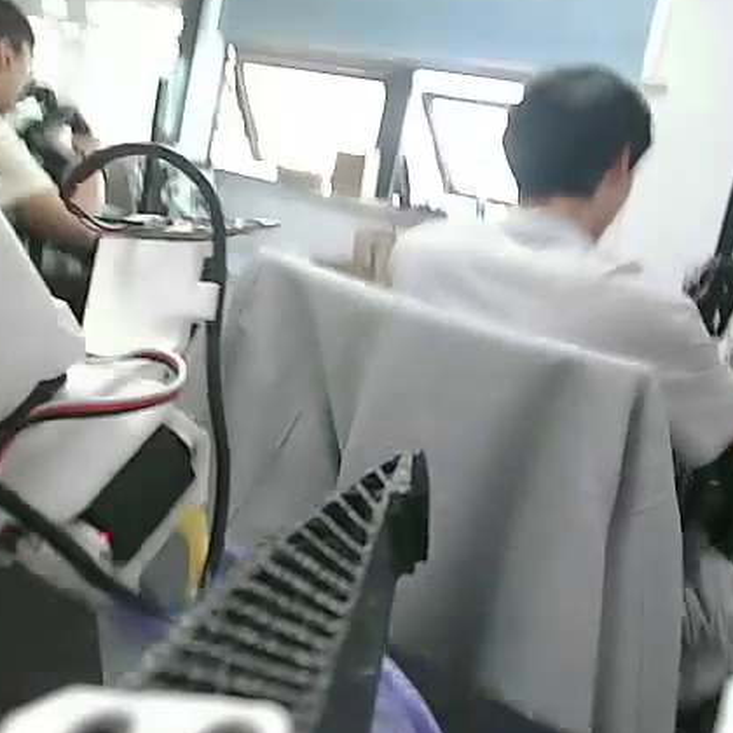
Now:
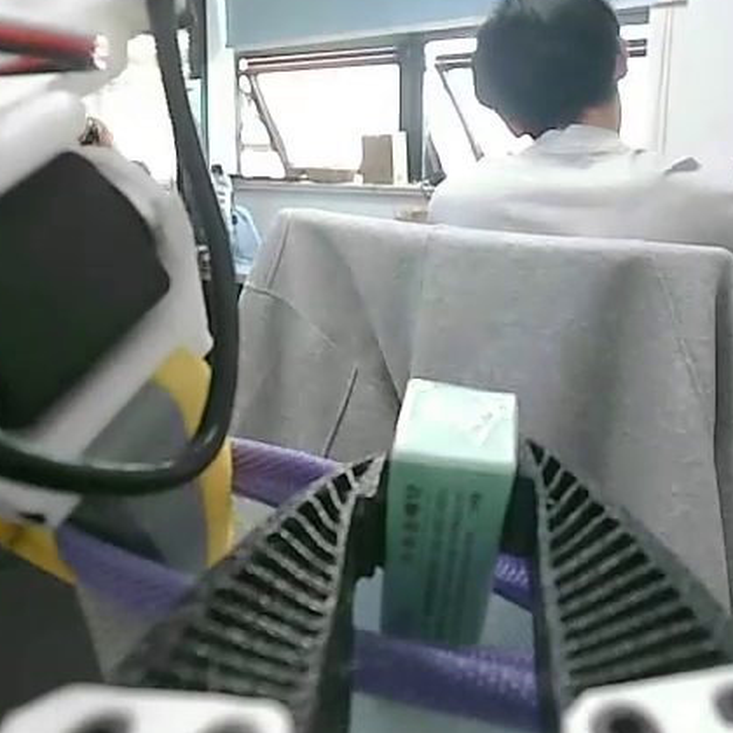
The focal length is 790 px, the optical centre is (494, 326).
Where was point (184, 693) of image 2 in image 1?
on the gripper
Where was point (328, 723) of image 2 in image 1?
on the gripper
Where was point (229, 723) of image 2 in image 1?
on the gripper
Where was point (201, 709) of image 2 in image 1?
on the gripper
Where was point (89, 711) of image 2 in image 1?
on the gripper
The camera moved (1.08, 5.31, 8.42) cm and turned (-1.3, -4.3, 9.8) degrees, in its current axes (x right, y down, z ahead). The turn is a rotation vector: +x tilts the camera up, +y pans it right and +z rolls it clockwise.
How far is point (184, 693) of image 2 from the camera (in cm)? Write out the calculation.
Same point in image 1: it moves with the camera, so can't triangulate
Estimated depth ≈ 7.9 cm
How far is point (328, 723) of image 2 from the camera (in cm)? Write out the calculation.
Same point in image 1: it moves with the camera, so can't triangulate
Estimated depth ≈ 8.6 cm
